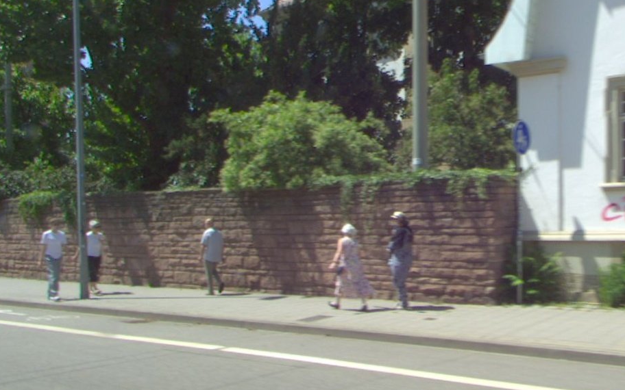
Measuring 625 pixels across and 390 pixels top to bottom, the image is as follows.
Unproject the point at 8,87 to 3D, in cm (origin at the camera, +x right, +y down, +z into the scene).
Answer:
(-1429, -490, 3641)

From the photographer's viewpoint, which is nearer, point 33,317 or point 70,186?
point 33,317

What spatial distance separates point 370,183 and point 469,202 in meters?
2.31

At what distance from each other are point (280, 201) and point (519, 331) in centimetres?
729

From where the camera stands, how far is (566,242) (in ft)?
37.9

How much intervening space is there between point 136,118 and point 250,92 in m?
5.46

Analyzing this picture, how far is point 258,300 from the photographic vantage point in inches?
567

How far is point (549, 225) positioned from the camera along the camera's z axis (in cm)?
1188

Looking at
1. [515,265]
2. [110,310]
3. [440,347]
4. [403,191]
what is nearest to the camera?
[440,347]

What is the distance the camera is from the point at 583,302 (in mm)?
11201

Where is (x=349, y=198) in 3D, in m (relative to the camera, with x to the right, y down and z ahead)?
(0.77, 0.08, 13.90)

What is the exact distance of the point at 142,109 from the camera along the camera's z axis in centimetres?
2310

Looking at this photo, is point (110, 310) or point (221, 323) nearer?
point (221, 323)

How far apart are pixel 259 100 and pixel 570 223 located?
9605 mm

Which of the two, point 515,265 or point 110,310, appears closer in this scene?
point 515,265

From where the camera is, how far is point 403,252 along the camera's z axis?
11.9 metres

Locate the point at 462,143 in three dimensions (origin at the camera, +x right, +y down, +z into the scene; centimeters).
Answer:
(403, -136, 1785)

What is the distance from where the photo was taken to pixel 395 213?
43.3 feet

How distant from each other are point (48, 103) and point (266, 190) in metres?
25.2

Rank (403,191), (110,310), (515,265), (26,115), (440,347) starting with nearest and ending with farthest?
(440,347), (515,265), (403,191), (110,310), (26,115)

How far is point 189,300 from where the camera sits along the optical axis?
14905 mm

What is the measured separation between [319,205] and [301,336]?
4.58 metres

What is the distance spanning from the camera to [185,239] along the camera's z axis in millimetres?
17567
